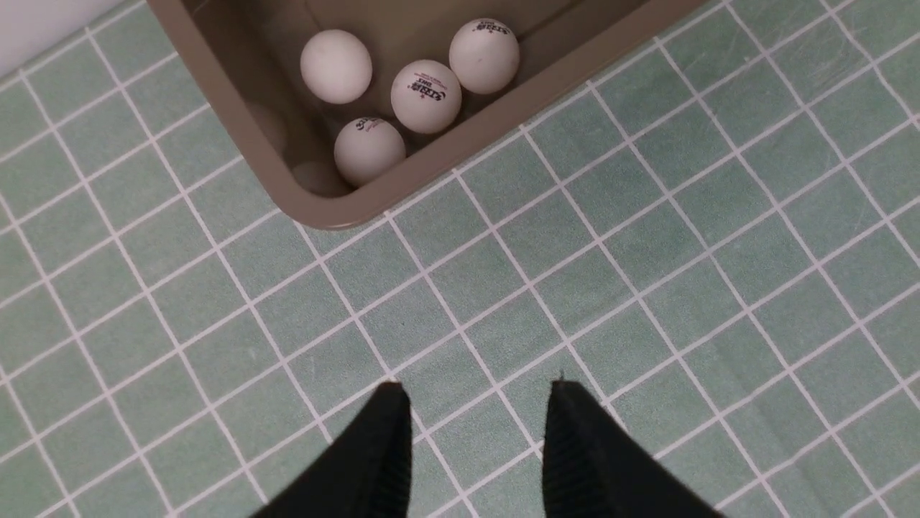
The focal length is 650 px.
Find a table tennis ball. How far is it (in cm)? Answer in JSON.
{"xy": [484, 45], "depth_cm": 35.1}
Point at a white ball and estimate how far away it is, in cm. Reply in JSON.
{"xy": [336, 69], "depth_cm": 35.8}
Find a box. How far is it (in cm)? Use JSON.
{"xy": [238, 38], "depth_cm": 35.9}
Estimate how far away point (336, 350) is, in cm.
37.4
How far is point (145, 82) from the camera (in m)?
0.400
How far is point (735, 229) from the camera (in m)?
0.374
